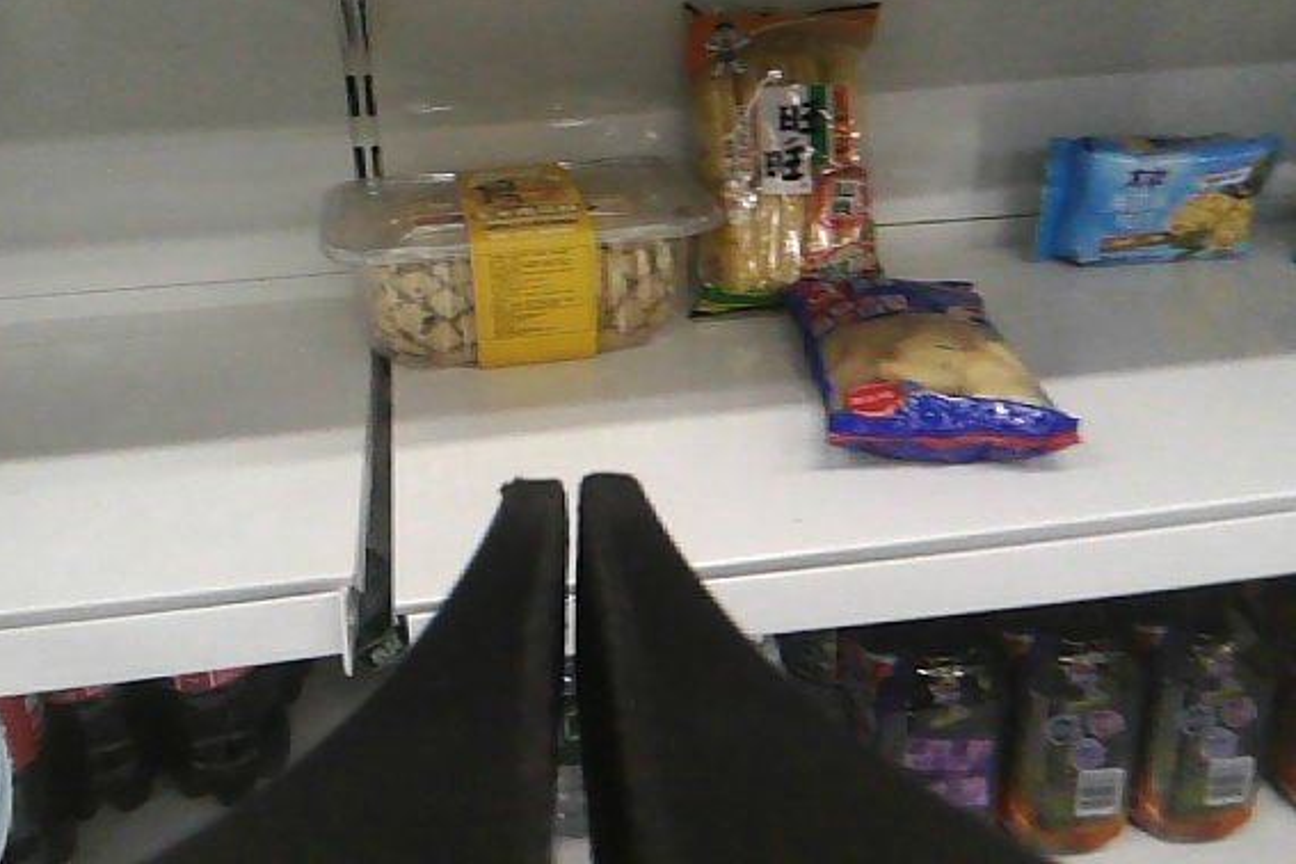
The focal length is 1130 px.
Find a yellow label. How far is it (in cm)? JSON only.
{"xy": [531, 229], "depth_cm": 64.9}
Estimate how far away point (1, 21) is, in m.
0.73
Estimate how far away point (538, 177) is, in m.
0.74
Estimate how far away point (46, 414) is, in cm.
66.5
